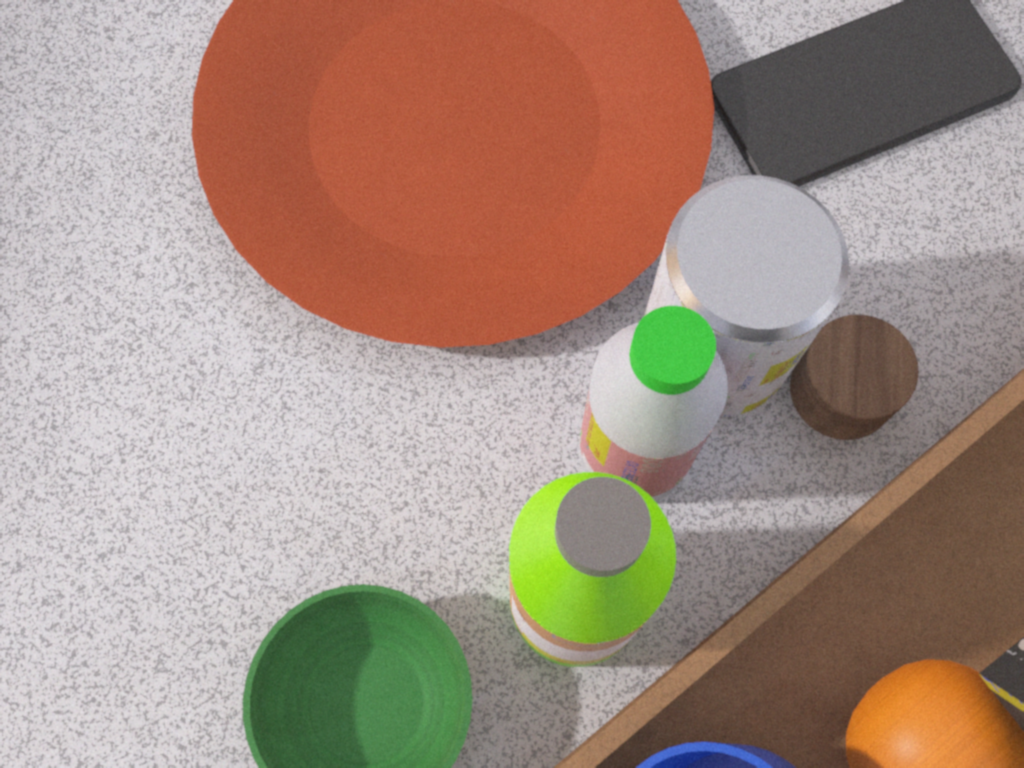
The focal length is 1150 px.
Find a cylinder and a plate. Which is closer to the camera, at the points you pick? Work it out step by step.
Cylinder: pixel (854, 377), depth ≈ 52.3 cm
Plate: pixel (451, 155), depth ≈ 59.6 cm
Depths: 52.3 < 59.6
Closer: cylinder
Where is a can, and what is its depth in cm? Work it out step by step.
Location: (754, 277)
Opposite edges: (667, 236), (813, 338)
Apparent span = √((813 − 667)² + (338 − 236)²) = 178 px
Real span ≈ 7.1 cm
Distance = focal length × real span ÷ apparent span = 1150 × 7.1 ÷ 178 = 45.9 cm
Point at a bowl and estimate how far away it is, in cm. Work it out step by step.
Location: (358, 685)
Opposite edges: (246, 676), (469, 676)
Apparent span = 469 − 246 = 223 px
Real span ≈ 9.3 cm
Distance = focal length × real span ÷ apparent span = 1150 × 9.3 ÷ 223 = 48.0 cm
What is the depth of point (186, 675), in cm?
51.7
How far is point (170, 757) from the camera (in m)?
0.506
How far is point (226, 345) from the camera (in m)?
0.567
